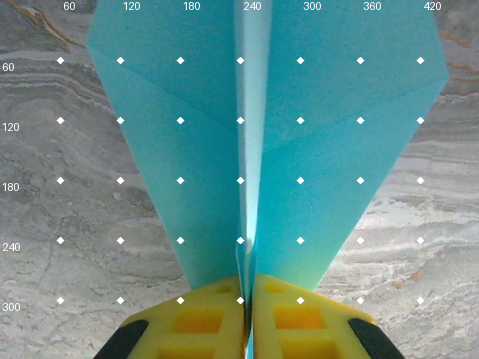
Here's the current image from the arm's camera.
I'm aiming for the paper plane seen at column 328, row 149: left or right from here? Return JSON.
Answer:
{"estimate": "right"}
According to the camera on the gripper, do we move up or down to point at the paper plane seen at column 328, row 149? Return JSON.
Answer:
{"estimate": "up"}
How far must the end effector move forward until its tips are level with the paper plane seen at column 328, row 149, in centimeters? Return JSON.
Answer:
{"estimate_cm": 2.0}
